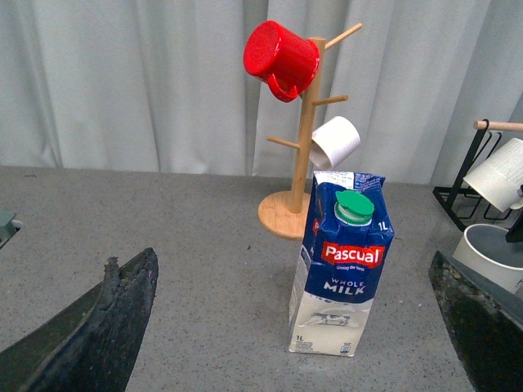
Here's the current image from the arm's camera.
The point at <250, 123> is 114 millimetres above the table.
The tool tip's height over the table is 279 millimetres.
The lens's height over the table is 350 millimetres.
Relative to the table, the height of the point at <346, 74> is 222 millimetres.
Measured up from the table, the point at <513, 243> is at 81 millimetres.
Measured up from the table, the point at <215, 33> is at 273 millimetres.
